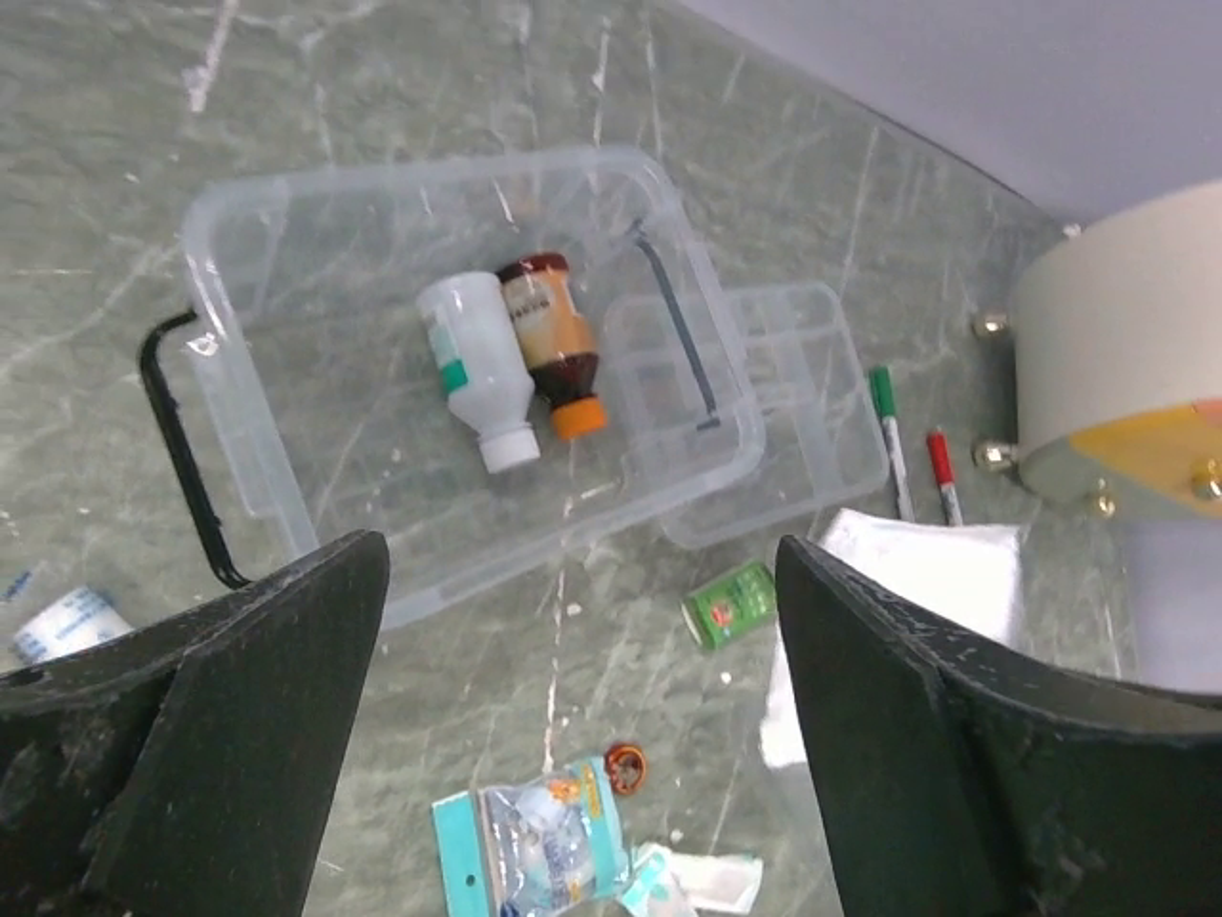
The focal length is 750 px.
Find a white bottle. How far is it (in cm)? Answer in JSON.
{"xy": [485, 381], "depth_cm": 37.7}
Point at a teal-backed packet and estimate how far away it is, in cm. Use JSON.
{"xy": [531, 849], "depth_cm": 36.8}
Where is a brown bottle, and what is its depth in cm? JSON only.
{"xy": [558, 344], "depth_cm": 39.9}
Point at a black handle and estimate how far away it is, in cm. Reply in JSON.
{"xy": [163, 402], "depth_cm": 28.1}
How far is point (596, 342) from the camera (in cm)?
46.4
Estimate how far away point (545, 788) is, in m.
0.38
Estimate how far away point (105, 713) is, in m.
0.07
